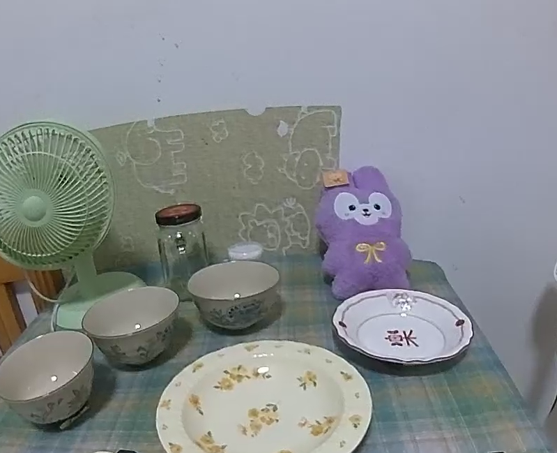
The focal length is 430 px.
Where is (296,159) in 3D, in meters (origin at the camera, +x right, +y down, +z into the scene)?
(0.029, -0.115, 0.726)

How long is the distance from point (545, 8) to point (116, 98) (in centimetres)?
77.2

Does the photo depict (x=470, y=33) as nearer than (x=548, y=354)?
Yes

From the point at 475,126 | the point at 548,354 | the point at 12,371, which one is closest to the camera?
the point at 12,371

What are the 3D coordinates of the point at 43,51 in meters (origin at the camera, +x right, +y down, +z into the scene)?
(-0.425, -0.350, 0.664)

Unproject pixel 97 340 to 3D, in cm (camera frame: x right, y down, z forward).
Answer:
(-20.8, 11.9, 44.8)

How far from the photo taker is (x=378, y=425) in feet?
1.230

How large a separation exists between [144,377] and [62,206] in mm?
247

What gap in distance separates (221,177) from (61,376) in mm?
424

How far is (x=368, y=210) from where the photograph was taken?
0.647 metres

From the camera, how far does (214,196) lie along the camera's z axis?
0.750m

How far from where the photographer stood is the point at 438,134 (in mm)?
700

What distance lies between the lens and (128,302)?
0.544 metres

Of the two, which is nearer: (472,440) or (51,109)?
(472,440)

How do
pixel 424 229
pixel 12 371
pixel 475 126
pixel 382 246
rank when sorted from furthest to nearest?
pixel 424 229 → pixel 475 126 → pixel 382 246 → pixel 12 371

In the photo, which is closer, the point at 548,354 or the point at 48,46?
the point at 48,46

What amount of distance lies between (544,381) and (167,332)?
2.905 ft

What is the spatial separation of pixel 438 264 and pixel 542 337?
0.329 metres

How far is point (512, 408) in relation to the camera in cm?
37.3

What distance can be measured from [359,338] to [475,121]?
1.471 ft

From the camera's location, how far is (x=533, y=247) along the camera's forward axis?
74.8cm

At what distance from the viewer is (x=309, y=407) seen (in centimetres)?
39.6

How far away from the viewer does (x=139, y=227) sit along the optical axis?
77.1 cm
